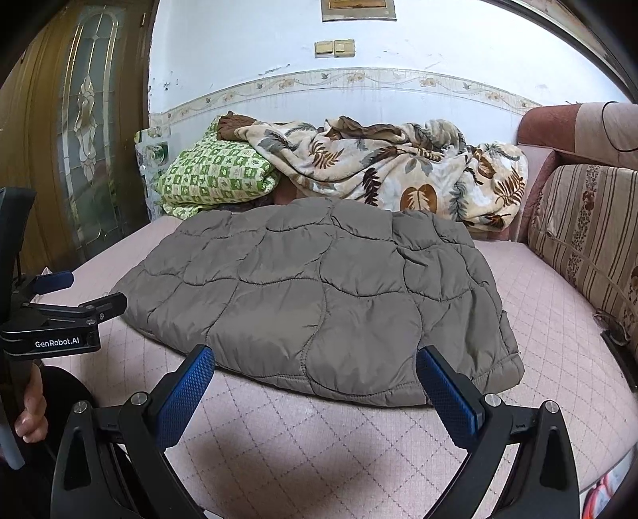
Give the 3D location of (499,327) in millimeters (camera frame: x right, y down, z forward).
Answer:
(183, 52, 189)

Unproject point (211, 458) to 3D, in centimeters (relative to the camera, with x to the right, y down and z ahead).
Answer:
(-9.1, 15.9, 15.6)

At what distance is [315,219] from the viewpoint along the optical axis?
316mm

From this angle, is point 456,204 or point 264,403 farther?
point 456,204

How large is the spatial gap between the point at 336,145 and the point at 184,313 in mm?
712

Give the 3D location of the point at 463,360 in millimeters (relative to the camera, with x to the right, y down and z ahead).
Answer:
(134, 76, 182)

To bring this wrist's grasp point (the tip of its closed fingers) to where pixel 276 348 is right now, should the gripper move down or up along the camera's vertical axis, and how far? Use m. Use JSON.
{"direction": "down", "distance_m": 0.026}

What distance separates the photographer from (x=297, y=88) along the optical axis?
0.82 meters

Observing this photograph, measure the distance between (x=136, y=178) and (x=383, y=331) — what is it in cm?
137.2

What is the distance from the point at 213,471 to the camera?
0.14m

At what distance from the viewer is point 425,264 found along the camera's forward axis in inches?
10.33

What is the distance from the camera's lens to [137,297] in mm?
259

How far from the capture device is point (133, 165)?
92.6cm

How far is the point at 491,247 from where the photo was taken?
1.817 ft

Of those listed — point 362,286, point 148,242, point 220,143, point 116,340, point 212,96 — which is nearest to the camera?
point 362,286

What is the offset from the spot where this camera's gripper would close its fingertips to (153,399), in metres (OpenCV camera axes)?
(-0.056, 0.006, -0.067)

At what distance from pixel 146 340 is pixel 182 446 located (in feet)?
0.58

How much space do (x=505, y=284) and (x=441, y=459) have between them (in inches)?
15.26

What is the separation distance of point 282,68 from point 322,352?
44.95 inches

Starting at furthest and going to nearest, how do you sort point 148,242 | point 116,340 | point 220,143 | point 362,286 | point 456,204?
point 220,143
point 148,242
point 456,204
point 116,340
point 362,286

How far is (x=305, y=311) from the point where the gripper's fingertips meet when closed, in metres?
0.09

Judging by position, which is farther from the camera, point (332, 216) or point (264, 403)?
point (332, 216)

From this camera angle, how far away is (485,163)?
24.56 inches

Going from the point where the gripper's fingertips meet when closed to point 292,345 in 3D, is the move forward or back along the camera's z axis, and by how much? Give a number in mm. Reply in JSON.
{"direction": "forward", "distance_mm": 74}

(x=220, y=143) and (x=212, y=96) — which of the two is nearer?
(x=220, y=143)

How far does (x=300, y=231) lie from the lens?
297 mm

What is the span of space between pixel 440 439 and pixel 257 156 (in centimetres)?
78.4
